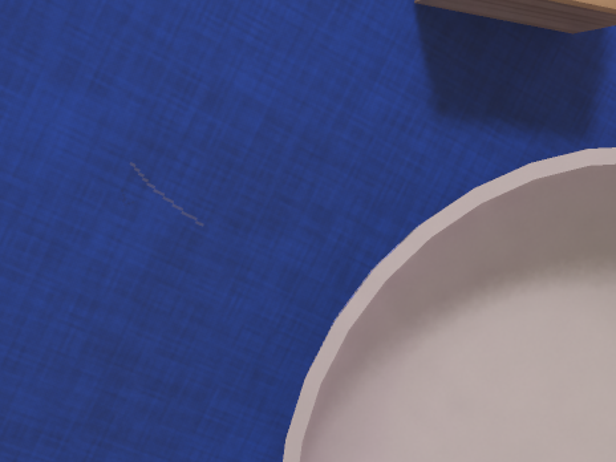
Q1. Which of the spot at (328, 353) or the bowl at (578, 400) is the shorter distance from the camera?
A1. The spot at (328, 353).

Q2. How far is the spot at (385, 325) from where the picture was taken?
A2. 15.3 cm.

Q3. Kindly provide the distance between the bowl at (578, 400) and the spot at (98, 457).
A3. 10.9 cm.

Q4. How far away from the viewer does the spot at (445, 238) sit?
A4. 14.5 cm.

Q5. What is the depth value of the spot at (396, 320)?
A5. 15.5 cm.

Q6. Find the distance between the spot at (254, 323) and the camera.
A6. 16.1 cm.

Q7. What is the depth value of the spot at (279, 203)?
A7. 15.8 cm.

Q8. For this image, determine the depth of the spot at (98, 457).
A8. 15.9 cm.

